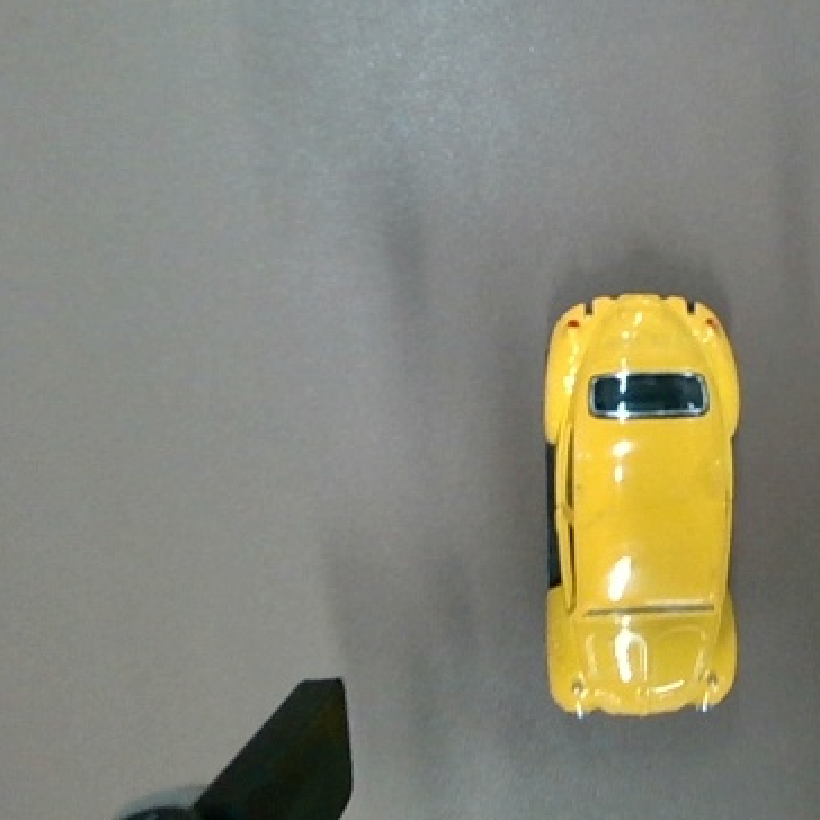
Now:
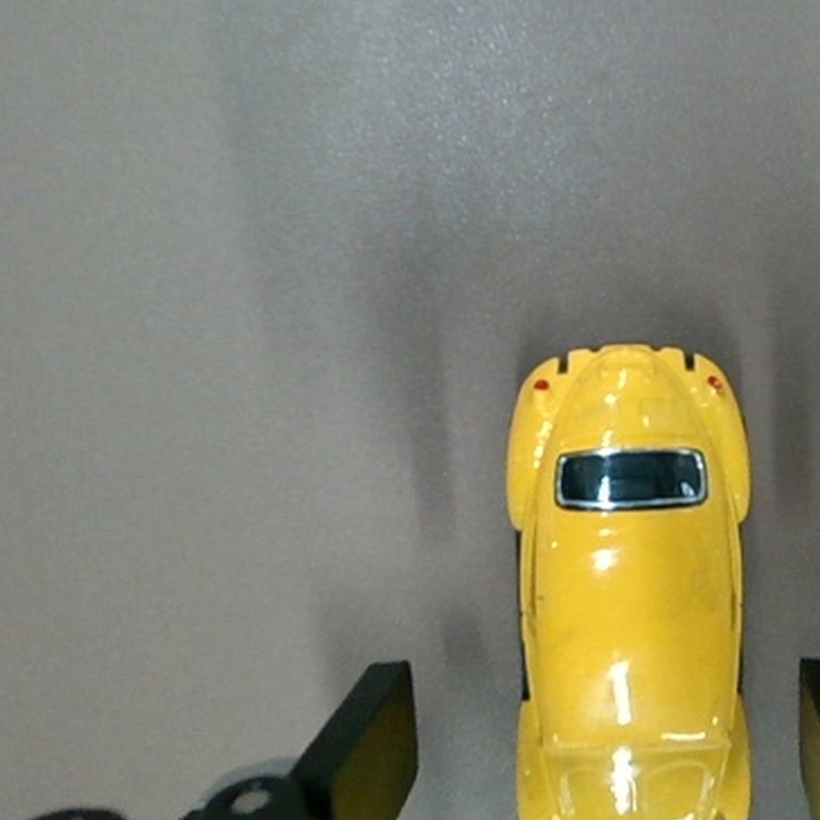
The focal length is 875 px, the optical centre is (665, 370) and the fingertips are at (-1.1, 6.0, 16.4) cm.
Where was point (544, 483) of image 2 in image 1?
[577, 399]
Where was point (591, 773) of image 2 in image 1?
[610, 637]
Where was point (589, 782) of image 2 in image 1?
[608, 645]
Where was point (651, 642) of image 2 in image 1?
[662, 526]
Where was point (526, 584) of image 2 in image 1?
[561, 482]
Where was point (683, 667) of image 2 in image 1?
[687, 547]
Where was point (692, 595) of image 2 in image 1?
[695, 489]
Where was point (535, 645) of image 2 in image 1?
[569, 531]
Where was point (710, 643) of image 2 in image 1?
[709, 528]
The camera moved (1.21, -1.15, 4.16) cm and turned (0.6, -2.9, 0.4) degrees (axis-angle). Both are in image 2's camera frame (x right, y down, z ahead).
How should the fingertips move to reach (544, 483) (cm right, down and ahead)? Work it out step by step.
Match in image 1: (577, 399)
Lens distortion: small
Without the rotation = (577, 399) rotated by (-0.6, 2.9, -0.4) degrees = (622, 409)
Shift in x = 622 - 544 = 78 px
Pixels from centre = 622 - 665 = -43 px
Depth = (focal length * move right - pixels from centre * move ahead) / shift = (875 * 1.21 - (-43) * 4.16) / 78 = (1058.75 - (-178.88)) / 78 = 1237.63 / 78 = 15.9 cm
Right of the camera = (x - centre x) * depth / focal length = (544 - 665) * 15.9 / 875 = -2.2 cm
Down from the camera = (y - centre y) * depth / focal length = (483 - 370) * 15.9 / 875 = 2.1 cm
From the fingertips = (right, down, depth) - fingertips = (-2.2, 2.1, 15.9) - (-1.1, 6.0, 16.4) = (-1.1, -3.9, -0.5) cm
If I closed now, would that point be between the fingertips? no
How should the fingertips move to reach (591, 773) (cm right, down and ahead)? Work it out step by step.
Match in image 1: (610, 637)
Lens distortion: small
Without the rotation = (610, 637) rotated by (-0.6, 2.9, -0.4) degrees = (656, 647)
Shift in y = 647 - 773 = -126 px
Pixels from centre = 647 - 370 = 277 px
Depth = (focal length * move down - pixels from centre * move ahead) / shift = (875 * (-1.15) - 277 * 4.16) / (-126) = (-1006.25 - 1152.32) / (-126) = -2158.57 / (-126) = 17.1 cm
Right of the camera = (x - centre x) * depth / focal length = (591 - 665) * 17.1 / 875 = -1.4 cm
Down from the camera = (y - centre y) * depth / focal length = (773 - 370) * 17.1 / 875 = 7.9 cm
From the fingertips = (right, down, depth) - fingertips = (-1.4, 7.9, 17.1) - (-1.1, 6.0, 16.4) = (-0.3, 1.9, 0.7) cm
If I closed now, would that point be between the fingertips? no
